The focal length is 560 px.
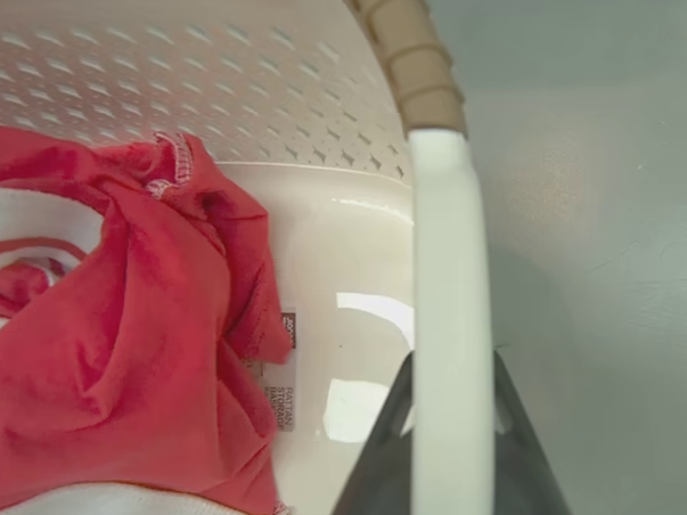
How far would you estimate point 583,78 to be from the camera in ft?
1.073

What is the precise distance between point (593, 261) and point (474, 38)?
158 millimetres

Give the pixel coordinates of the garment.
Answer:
[42, 351]

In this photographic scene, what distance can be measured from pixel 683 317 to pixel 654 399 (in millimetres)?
51

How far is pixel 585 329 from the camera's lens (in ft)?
1.005

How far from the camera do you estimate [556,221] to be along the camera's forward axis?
1.053 feet

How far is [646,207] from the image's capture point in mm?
307

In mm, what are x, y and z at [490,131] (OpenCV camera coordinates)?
(90, -78, 341)

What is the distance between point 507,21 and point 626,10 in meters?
0.072

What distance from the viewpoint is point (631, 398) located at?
29.4 cm

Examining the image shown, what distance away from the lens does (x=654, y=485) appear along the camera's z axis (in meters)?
0.284

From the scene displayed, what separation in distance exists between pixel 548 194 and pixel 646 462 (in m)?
0.169

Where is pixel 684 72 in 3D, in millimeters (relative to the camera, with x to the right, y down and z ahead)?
(200, -112, 306)

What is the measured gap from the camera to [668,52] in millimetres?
310

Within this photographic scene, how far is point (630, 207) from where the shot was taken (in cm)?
31.0
